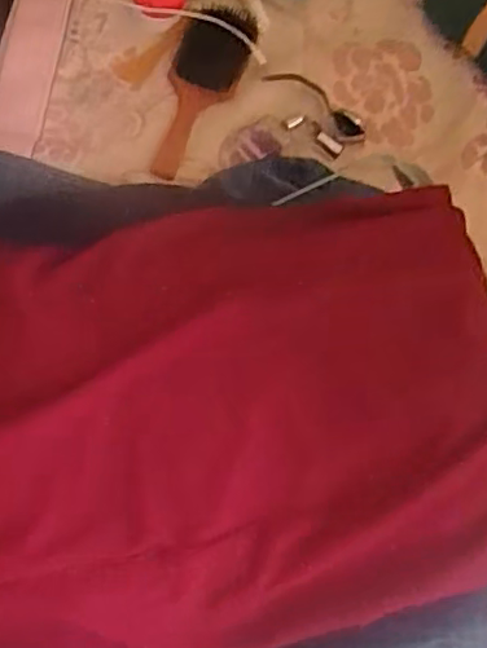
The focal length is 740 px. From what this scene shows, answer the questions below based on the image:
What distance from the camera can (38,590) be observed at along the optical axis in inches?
21.58

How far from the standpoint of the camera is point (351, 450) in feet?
1.914

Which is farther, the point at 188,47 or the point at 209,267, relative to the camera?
the point at 188,47

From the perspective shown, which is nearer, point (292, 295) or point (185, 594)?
point (185, 594)

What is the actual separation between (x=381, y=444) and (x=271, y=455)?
8.5 cm

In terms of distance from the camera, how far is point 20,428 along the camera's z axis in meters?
0.576

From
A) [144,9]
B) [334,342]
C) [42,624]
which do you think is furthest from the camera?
[144,9]

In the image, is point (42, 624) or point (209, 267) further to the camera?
point (209, 267)

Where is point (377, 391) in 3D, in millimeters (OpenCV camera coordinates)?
(106, 55, 607)

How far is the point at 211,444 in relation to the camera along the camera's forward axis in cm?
58.8

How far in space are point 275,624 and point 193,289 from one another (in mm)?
279

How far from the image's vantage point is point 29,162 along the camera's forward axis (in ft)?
2.477

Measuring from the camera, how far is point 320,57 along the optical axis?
856 millimetres

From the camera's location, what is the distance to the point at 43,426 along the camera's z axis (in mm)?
579

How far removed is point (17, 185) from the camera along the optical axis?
29.22 inches

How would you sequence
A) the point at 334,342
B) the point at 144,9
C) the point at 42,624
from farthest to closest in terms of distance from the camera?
the point at 144,9, the point at 334,342, the point at 42,624

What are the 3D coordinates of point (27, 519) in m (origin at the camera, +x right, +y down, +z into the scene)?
(-0.170, 0.154, 0.561)

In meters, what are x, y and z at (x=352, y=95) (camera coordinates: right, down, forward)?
(0.120, -0.257, 0.852)

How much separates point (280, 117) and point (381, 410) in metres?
0.391

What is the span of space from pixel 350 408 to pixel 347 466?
4.7cm

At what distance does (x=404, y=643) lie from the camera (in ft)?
1.847

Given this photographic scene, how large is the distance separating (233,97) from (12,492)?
0.508 metres

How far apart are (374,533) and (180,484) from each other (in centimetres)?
15.1
